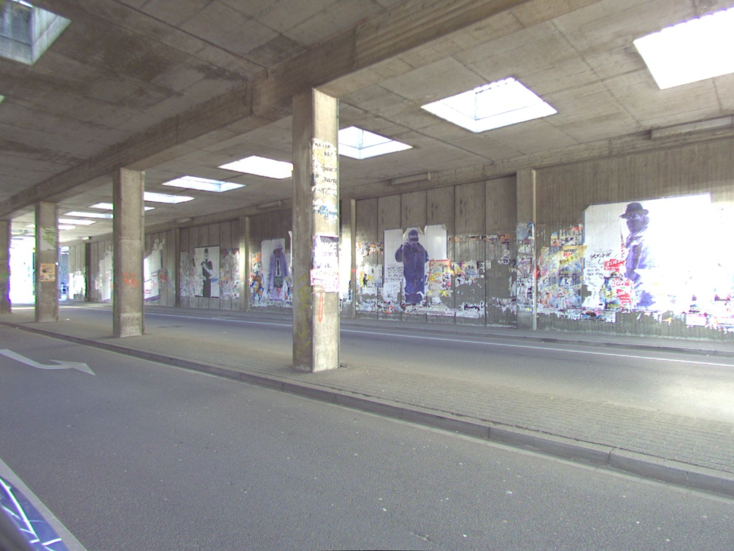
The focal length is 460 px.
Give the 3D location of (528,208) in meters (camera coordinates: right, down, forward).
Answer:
(4.57, -1.83, 12.81)

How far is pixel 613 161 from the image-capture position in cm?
1154

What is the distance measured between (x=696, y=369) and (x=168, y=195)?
1800cm

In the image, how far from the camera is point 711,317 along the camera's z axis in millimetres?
10193

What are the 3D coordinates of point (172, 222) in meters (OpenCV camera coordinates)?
(-11.37, -3.00, 27.08)

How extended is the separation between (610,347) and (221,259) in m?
19.0

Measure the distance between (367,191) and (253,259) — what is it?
25.7 ft

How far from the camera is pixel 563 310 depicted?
1237cm

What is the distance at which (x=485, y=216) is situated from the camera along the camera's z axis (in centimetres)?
1398

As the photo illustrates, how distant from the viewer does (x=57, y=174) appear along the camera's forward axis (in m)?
14.5

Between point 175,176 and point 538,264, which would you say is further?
point 175,176

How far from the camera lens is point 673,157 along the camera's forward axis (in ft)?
35.1

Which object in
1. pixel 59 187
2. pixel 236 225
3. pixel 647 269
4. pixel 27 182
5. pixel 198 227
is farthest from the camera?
pixel 198 227

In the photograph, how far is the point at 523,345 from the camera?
10.5 m

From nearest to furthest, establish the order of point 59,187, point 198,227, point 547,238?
point 547,238
point 59,187
point 198,227

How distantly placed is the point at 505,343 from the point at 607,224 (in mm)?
4088

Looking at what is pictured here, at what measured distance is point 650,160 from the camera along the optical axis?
36.2 ft

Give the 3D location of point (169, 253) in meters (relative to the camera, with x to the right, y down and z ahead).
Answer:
(-11.89, -1.28, 27.91)

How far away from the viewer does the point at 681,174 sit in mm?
10597

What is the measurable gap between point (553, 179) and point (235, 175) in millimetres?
9746

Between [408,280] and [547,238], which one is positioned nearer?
[547,238]

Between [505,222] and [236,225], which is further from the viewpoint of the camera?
[236,225]

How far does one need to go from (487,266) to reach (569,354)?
5249mm
